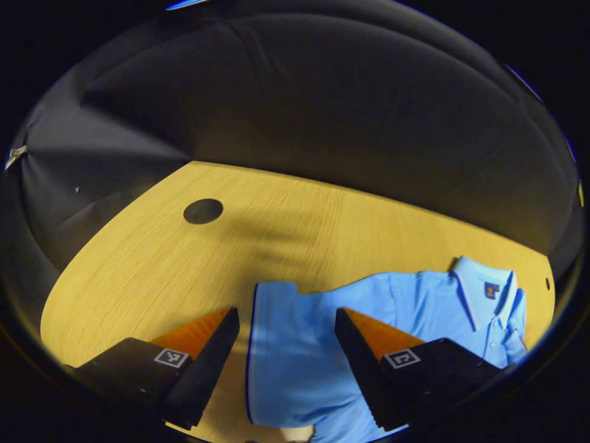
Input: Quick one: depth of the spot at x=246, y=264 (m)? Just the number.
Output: 0.17
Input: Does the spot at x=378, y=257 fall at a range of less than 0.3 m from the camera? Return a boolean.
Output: True
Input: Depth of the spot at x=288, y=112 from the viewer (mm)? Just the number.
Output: 186
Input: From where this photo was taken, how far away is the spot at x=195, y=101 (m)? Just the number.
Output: 0.18
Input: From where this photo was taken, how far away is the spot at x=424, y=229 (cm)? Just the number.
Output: 23
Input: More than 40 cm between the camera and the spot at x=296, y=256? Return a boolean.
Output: False
